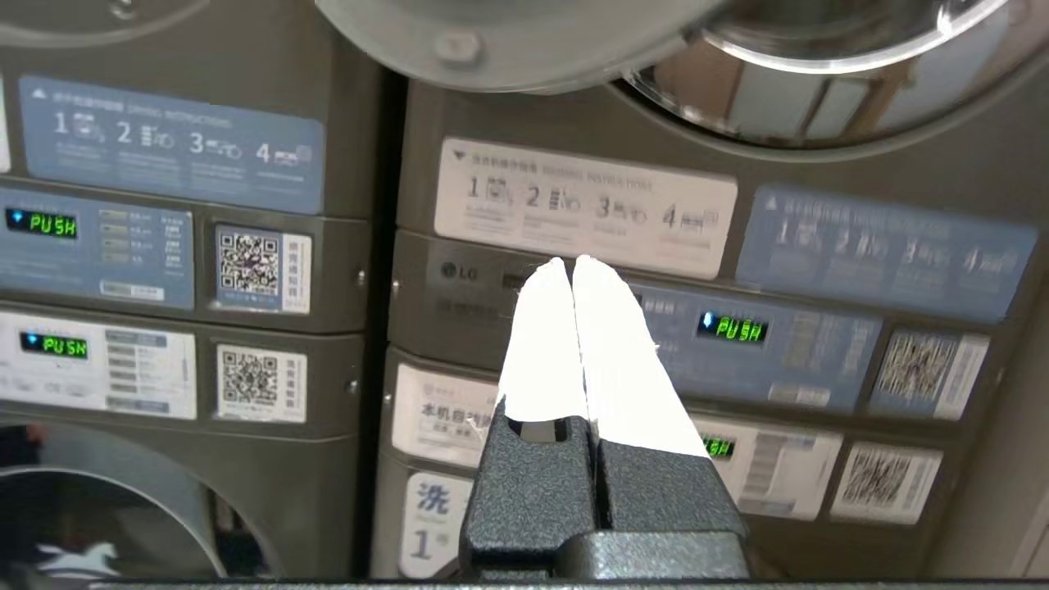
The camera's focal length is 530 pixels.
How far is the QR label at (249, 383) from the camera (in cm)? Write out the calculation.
Physical span ≈ 9.6 cm
Opposite edges: (219, 382), (305, 386)
Span in the image = sqrt((305 - 219)^2 + (386 - 382)^2) = 86 px
Depth = focal length * physical span / span in the image = 530 * 9.6 / 86 = 59.2 cm
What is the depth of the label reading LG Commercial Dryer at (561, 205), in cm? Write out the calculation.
Physical span ≈ 28.4 cm
Opposite edges: (438, 188), (727, 230)
Span in the image = sqrt((727 - 438)^2 + (230 - 188)^2) = 292 px
Depth = focal length * physical span / span in the image = 530 * 28.4 / 292 = 51.5 cm
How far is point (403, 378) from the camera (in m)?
0.589
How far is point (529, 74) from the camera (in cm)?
34.7
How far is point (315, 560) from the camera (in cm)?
67.4
